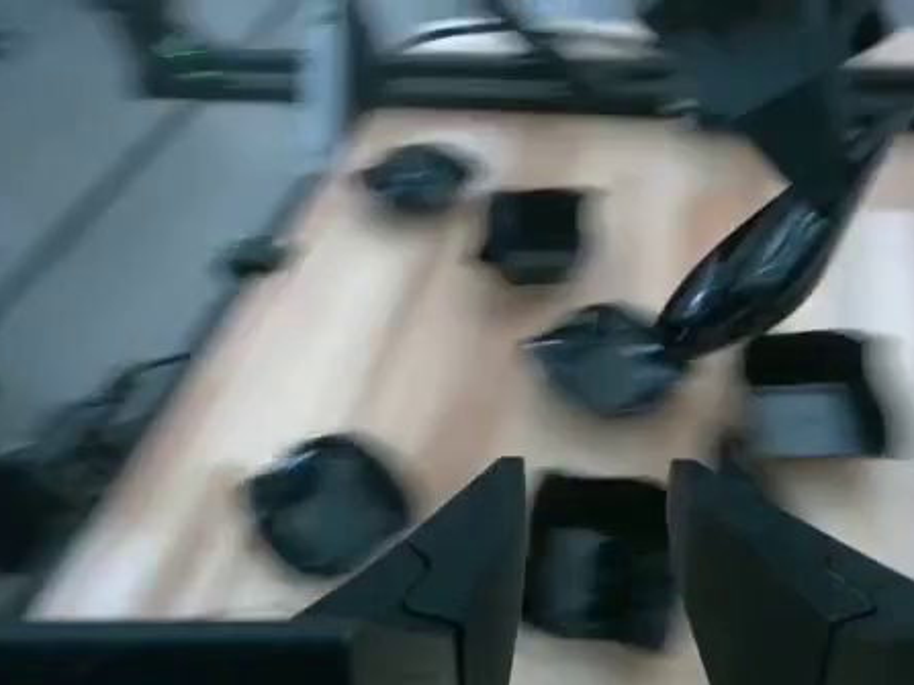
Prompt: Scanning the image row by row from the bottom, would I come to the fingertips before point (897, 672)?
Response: No.

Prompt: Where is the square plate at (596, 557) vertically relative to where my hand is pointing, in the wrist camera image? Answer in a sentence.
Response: Jog 16.4 cm down.

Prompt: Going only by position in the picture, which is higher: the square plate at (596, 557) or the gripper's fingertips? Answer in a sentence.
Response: In the picture, the gripper's fingertips appear higher than the square plate at (596, 557).

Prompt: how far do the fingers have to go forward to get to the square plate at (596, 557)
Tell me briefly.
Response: Approximately 20.3 cm.

